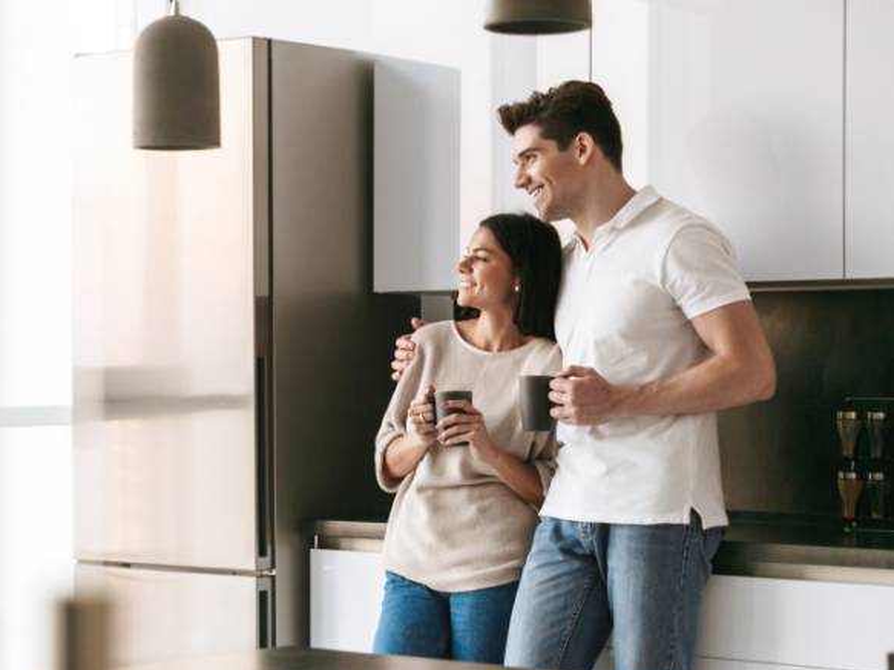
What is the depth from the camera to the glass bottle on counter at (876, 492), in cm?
345.7
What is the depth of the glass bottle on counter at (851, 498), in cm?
348.0
